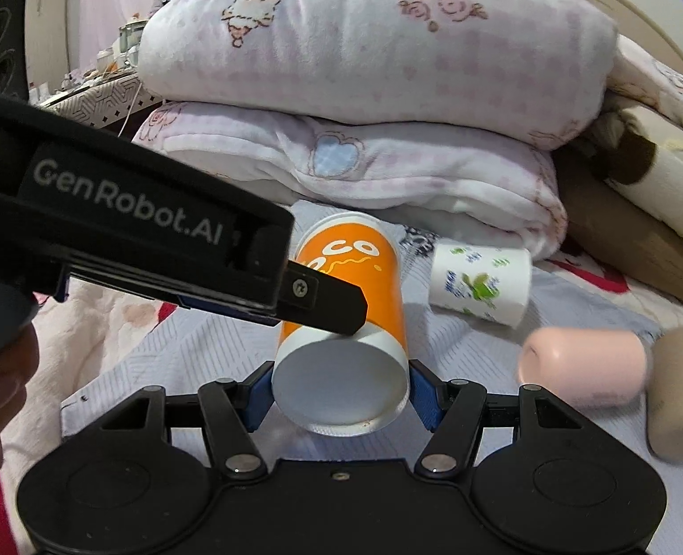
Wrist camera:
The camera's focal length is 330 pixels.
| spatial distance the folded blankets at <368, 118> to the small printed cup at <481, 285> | 22.6 cm |
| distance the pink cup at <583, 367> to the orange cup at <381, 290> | 16.3 cm |
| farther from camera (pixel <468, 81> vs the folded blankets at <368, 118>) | the folded blankets at <368, 118> |
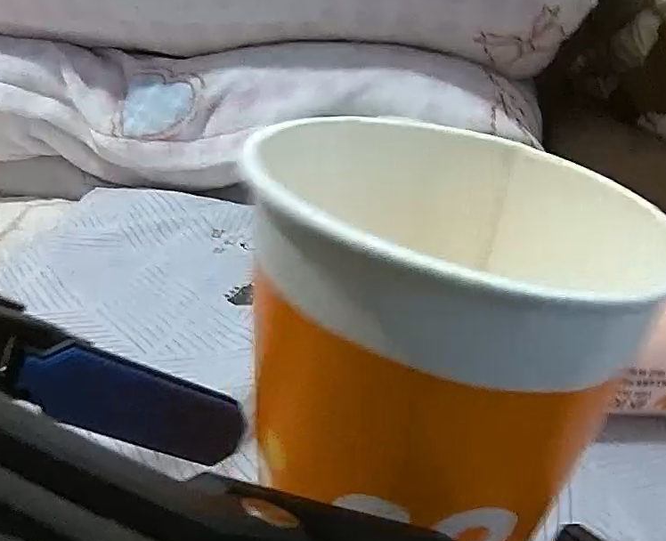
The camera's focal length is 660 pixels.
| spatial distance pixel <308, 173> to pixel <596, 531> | 18.0 cm |
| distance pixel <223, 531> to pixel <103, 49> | 48.8 cm |
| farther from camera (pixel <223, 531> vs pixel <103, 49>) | pixel <103, 49> |
